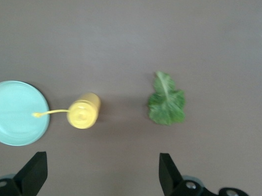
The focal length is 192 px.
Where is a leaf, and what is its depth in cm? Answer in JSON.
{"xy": [167, 104], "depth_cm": 57.7}
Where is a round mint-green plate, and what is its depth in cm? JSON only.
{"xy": [14, 112], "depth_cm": 58.2}
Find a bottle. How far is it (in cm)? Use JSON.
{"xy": [84, 111], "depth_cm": 41.8}
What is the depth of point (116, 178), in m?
0.619
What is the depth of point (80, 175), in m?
0.616
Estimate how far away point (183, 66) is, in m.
0.582
